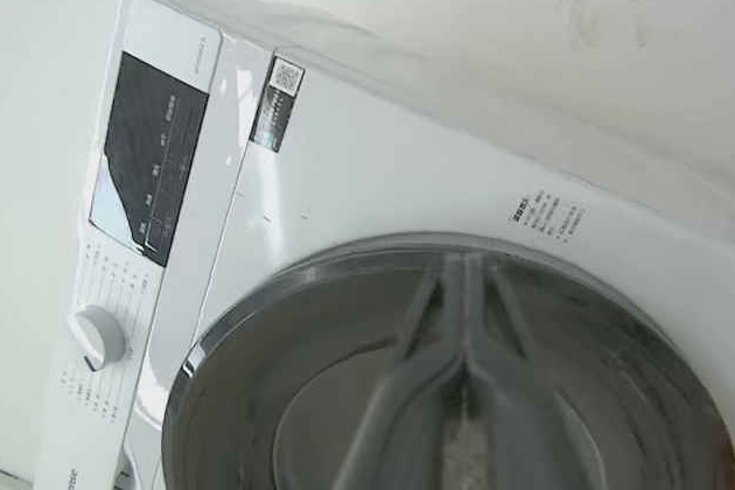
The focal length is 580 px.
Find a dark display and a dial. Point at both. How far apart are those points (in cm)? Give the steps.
Dark display: at (152, 161), depth ≈ 45.9 cm
Dial: at (97, 338), depth ≈ 50.6 cm
Offset in the image plane ≈ 16.7 cm
Depth offset = 50.6 − 45.9 = 4.7 cm
Total distance = √(offset in the image plane² + depth offset²) = √(16.7² + 4.7²) = 17.3 cm
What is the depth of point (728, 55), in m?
0.93
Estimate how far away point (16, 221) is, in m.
1.20
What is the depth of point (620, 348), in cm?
42.0
